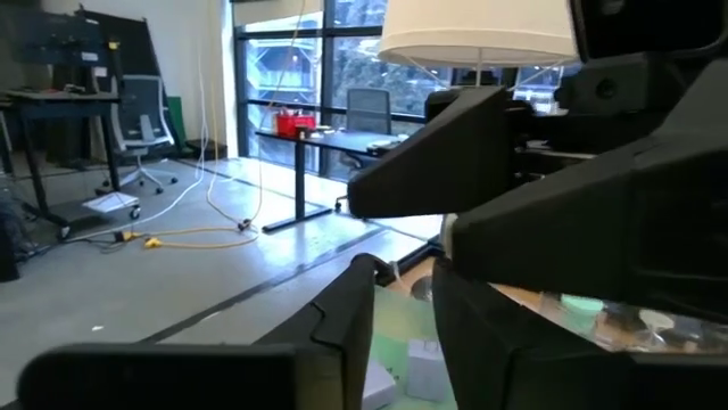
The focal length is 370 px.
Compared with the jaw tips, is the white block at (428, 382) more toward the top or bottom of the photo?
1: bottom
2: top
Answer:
1
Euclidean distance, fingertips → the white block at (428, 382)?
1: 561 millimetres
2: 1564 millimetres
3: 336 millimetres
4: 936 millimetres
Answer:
3
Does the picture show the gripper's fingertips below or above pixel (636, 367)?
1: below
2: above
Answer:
2
